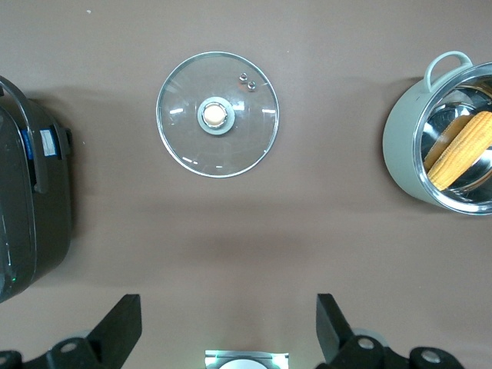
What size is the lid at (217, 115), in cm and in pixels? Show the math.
True size ≈ 24.0 cm
Edges: (217, 51), (217, 177)
Apparent size = 177 - 51 = 126 px
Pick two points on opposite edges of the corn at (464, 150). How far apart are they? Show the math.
True size ≈ 5.1 cm
Edges: (453, 140), (475, 160)
Apparent size = sqrt((475 - 453)^2 + (160 - 140)^2) = 30 px
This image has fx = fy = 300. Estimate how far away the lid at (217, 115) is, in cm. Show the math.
Distance from the camera = focal length * true size / apparent size = 300 * 24.0 / 126 = 57.1 cm
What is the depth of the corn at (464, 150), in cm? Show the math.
Distance from the camera = focal length * true size / apparent size = 300 * 5.1 / 30 = 51.0 cm
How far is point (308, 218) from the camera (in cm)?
62.0
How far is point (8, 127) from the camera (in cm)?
44.8
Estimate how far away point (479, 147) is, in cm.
51.6
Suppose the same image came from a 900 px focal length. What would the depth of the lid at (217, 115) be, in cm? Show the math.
Distance from the camera = focal length * true size / apparent size = 900 * 24.0 / 126 = 171.4 cm
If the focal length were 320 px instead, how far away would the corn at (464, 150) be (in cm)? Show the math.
Distance from the camera = focal length * true size / apparent size = 320 * 5.1 / 30 = 54.4 cm
